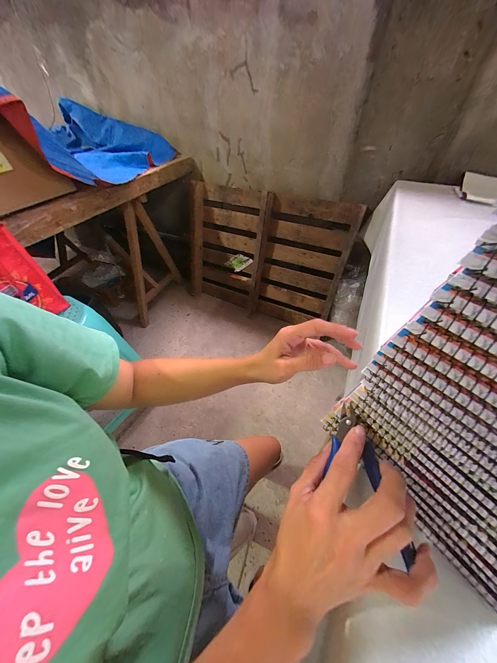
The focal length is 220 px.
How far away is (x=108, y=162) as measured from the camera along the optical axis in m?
1.063

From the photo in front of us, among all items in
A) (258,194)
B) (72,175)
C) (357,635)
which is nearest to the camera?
(357,635)

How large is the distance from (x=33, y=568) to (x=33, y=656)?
0.038 meters

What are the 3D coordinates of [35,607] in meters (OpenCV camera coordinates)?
(-0.125, 0.162, 0.129)

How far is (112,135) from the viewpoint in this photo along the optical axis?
4.022 feet

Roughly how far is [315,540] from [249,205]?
54.18 inches

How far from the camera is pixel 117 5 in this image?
3.073 ft

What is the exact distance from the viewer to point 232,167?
120.2 centimetres

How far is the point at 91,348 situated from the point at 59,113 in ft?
6.348

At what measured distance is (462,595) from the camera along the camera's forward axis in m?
0.187

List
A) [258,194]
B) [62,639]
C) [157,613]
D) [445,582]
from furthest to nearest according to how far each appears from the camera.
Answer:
[258,194]
[157,613]
[445,582]
[62,639]

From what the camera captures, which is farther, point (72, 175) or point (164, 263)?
point (164, 263)

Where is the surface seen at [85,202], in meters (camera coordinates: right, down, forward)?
(-0.622, -0.494, 0.840)

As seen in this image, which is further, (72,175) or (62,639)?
(72,175)

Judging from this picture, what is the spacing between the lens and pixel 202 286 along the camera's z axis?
5.313 ft

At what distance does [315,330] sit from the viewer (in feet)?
0.801

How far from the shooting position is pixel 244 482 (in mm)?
452

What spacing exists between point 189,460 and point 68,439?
268 millimetres

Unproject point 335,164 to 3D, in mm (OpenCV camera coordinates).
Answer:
(383, -737, 970)

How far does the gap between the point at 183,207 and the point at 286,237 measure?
726mm

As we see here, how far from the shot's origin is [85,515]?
175 mm

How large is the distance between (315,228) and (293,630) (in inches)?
50.56

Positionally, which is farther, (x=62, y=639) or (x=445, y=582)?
(x=445, y=582)
